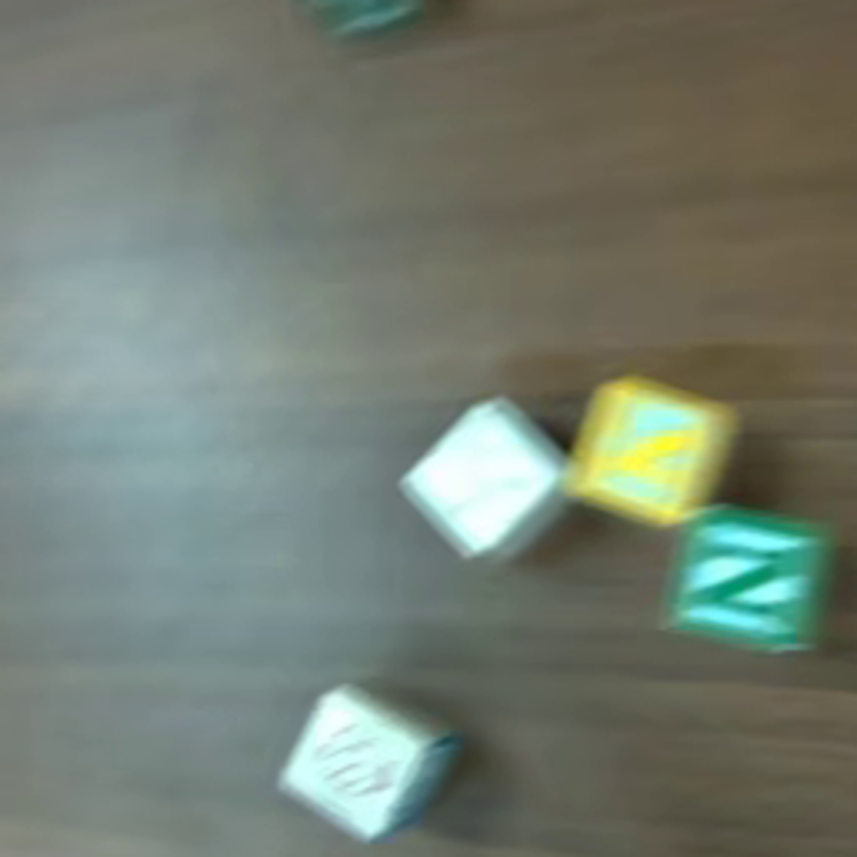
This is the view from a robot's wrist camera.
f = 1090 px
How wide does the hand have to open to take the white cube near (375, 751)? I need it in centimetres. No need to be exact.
That'd be about 4 centimetres.
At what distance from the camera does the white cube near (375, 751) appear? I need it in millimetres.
Somewhere near 278 millimetres.
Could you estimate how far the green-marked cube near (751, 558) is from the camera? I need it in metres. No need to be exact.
Its depth is about 0.26 metres.
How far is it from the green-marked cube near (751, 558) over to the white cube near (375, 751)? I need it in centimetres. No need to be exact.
Straight line: 11 centimetres.
